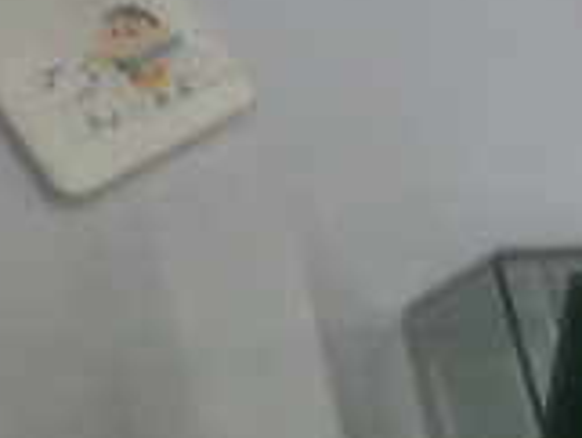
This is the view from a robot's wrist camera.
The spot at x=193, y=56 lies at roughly 8 in from the camera.
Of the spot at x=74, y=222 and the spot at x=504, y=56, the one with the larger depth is the spot at x=504, y=56.
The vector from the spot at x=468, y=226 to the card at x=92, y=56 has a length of 4 in.
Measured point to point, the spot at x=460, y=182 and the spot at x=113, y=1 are 4 in apart.
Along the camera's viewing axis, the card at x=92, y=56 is 7 in out.
